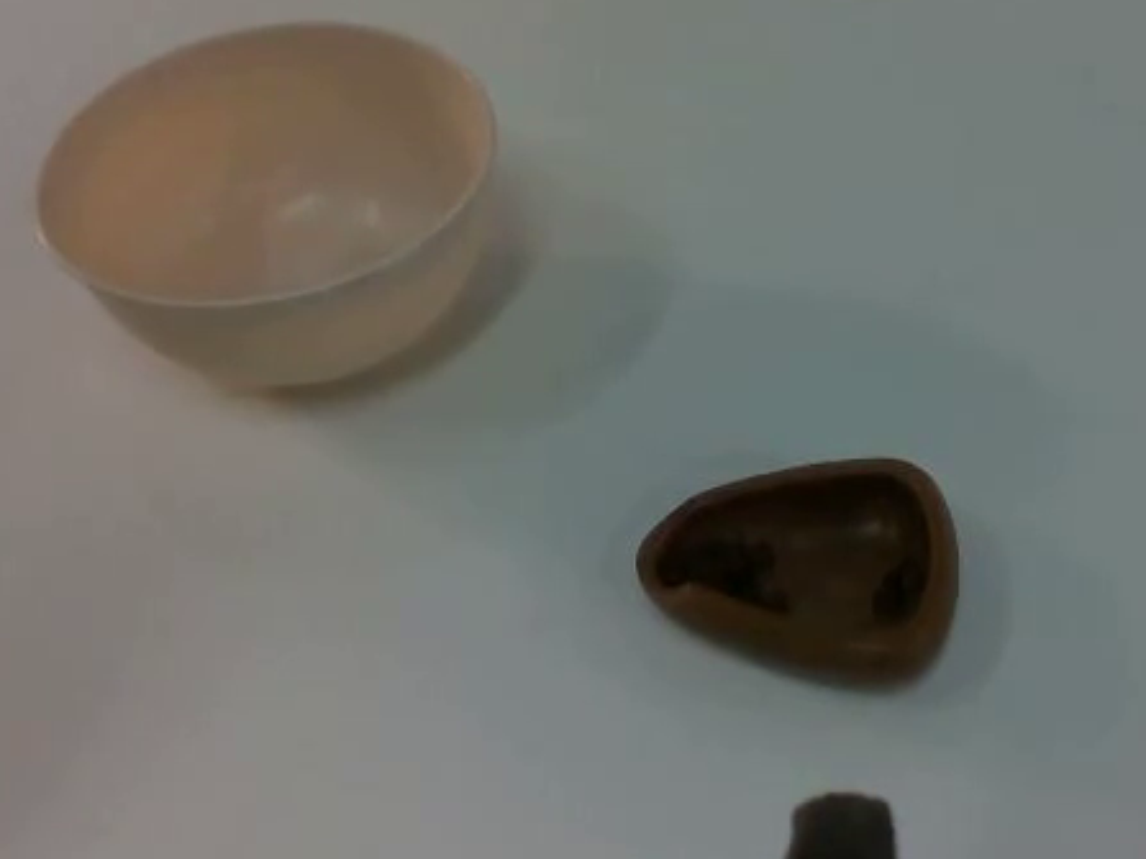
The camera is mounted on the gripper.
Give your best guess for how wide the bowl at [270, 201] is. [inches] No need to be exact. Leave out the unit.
6
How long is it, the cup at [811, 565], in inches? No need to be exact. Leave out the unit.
4
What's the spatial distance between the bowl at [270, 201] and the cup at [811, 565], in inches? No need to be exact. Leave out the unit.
10
